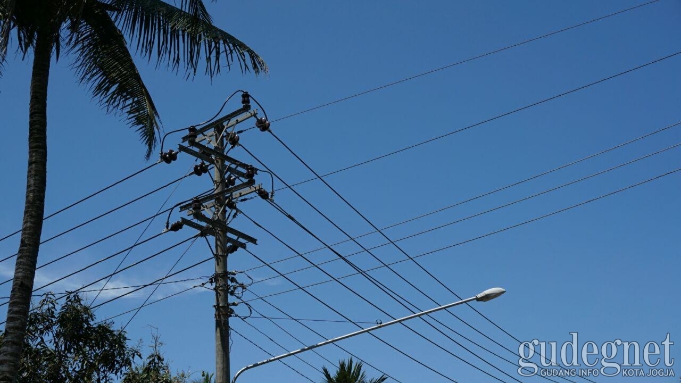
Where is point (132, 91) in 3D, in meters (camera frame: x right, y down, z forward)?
(-4.84, -2.32, 19.06)

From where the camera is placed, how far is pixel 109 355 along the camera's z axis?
2136 cm

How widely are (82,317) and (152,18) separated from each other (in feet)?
26.7

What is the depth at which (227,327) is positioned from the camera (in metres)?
15.8

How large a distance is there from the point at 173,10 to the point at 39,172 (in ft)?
15.2

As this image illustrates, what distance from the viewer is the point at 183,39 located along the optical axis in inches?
712

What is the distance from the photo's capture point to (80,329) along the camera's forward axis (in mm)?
21172

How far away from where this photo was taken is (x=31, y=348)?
20562mm

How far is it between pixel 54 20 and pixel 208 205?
4.89 m

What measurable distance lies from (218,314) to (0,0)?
765 cm

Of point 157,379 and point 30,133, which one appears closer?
point 30,133

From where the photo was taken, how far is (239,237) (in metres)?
16.8

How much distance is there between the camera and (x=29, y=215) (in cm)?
1584

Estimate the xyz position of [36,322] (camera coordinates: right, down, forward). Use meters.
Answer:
(-7.73, 3.34, 20.83)

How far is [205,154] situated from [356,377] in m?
7.02

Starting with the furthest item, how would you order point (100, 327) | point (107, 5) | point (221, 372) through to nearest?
point (100, 327)
point (107, 5)
point (221, 372)

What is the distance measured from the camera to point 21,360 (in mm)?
20188

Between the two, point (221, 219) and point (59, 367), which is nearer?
point (221, 219)

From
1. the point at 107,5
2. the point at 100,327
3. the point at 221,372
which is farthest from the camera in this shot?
the point at 100,327

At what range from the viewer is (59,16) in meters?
16.7

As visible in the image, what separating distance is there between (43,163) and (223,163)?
11.8 ft

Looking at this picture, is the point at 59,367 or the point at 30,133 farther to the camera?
the point at 59,367

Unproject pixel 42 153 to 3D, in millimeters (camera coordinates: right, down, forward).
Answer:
(-6015, -757, 16516)
